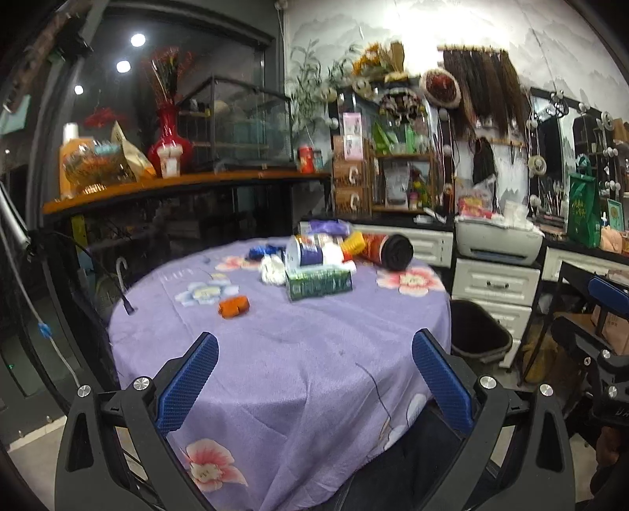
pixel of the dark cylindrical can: (389,250)
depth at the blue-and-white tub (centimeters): 47
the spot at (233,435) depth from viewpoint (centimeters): 19
